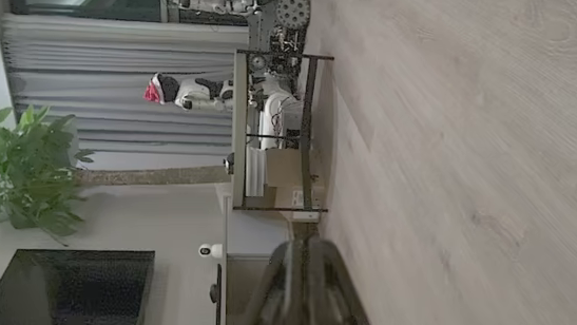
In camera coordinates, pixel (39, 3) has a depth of 3.8 metres.
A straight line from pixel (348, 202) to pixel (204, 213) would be 1.3 metres long.
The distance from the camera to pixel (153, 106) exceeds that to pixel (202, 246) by 1.0 metres.
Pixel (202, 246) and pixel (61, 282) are 0.7 metres apart.
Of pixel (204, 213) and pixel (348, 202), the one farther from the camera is pixel (204, 213).
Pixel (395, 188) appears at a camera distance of 1.5 metres.
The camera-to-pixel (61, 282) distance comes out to 2.5 metres.
